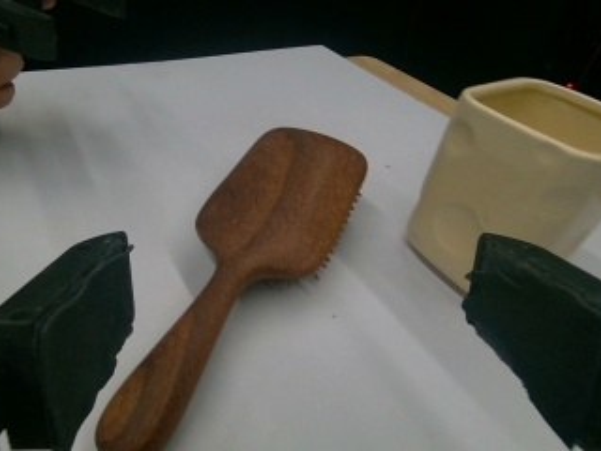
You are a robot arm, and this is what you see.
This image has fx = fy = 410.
- Please compute the straight-line distance between the cup near <524, 170> and the hairbrush near <261, 233>. Give it in cm. Digits only.
= 13.4
- Tell me the distance from the viewpoint to the cup near <524, 170>. Give it in cm. Digits only.
= 20.8
- From this vantage point, how far off is the point at <320, 119>? Give it in cm. Digits only.
= 43.3
